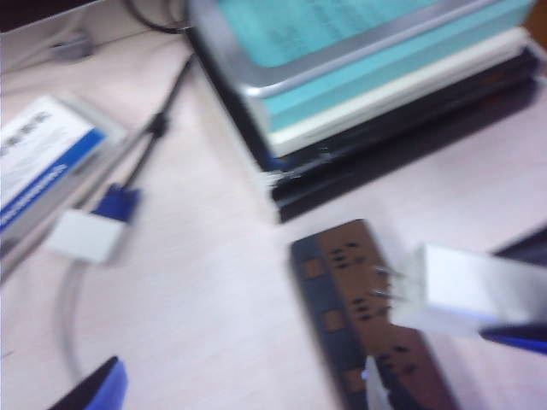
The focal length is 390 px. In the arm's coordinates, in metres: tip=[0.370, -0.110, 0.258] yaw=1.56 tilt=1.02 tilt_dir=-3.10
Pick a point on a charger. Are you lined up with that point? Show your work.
Charger: pixel (455, 292)
Spot straight below the gripper: (293, 403)
Error right in the image ≈ 0.081 m
Error up in the image ≈ 0.039 m
Image right, in the arm's axes = (cos(yaw), sin(yaw)) = (cos(1.56), sin(1.56)) = (0.011, 1.000)
Image up, in the arm's axes = (-sin(yaw), cos(yaw)) = (-1.000, 0.011)
Move = error right × image right + error up × image up = 0.081 × (0.011, 1.000) + 0.039 × (-1.000, 0.011) = (-0.038, 0.081) m
New position = tip + move = (0.370, -0.110) + (-0.038, 0.081) = (0.332, -0.029) m
Length of the move = √((-0.038)² + 0.081²) = 0.089 m
Lined up (within 0.02 m)? 0.089 ≥ 0.02, so no
